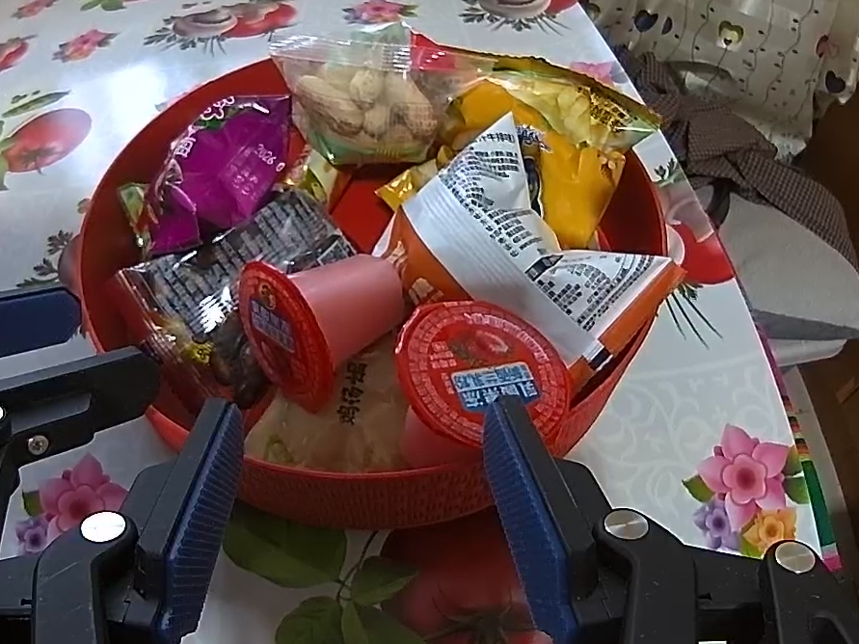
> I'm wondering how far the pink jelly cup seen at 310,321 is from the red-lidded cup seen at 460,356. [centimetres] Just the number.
3.7
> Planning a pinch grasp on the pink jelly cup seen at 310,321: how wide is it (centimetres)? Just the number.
4.2
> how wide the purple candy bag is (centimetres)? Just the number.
3.3
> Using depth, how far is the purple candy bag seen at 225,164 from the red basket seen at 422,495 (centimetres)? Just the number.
11.1
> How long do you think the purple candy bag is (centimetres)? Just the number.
6.4
